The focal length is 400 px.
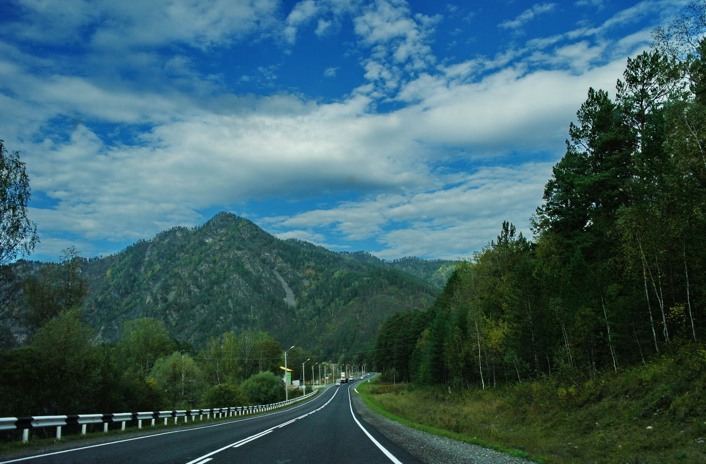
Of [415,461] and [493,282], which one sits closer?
[415,461]

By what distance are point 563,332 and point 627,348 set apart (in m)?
4.42

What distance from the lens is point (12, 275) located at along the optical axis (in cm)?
3119

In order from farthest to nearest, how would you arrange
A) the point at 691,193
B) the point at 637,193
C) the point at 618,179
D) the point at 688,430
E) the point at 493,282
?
the point at 493,282 → the point at 618,179 → the point at 637,193 → the point at 691,193 → the point at 688,430

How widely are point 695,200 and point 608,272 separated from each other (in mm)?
11483

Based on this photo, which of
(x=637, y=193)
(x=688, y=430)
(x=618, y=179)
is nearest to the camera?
(x=688, y=430)

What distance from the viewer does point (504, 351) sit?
41125 millimetres

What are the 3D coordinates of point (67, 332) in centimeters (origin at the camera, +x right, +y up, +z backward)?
(-1957, -691, -2738)

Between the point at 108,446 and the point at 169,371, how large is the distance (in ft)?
178

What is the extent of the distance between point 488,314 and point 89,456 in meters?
42.5

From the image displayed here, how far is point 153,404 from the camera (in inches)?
1491

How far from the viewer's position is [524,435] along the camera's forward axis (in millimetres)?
19812

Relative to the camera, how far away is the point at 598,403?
67.0 feet

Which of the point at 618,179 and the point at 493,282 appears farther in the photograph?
the point at 493,282

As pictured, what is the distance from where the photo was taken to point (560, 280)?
30.1 meters

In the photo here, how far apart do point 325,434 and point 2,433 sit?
565 inches

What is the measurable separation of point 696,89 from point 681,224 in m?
6.00

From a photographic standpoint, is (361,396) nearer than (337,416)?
No

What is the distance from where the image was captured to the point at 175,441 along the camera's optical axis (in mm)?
13852

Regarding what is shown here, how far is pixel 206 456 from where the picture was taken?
1018cm

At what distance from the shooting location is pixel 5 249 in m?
30.7

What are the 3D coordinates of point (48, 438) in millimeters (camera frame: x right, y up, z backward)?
(-11002, -7462, -14406)

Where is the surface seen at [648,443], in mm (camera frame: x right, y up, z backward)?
(8951, -6413, -12070)
